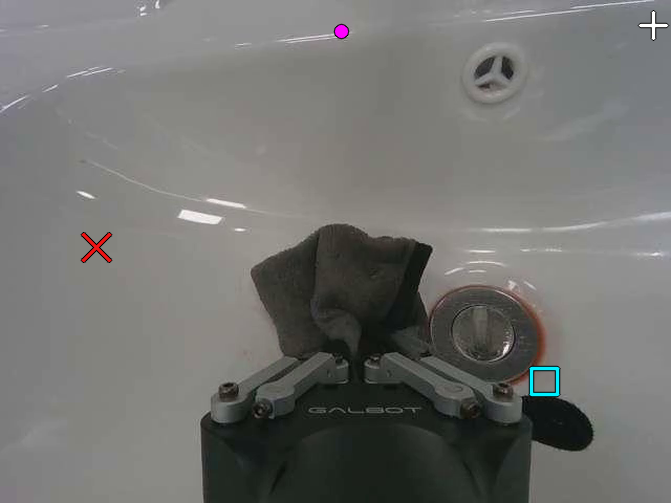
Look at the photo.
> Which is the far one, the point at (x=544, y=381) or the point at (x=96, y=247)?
The point at (x=96, y=247)
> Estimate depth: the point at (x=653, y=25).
174 mm
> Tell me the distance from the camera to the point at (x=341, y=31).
199 mm
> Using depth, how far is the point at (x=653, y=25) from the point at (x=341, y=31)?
136 mm
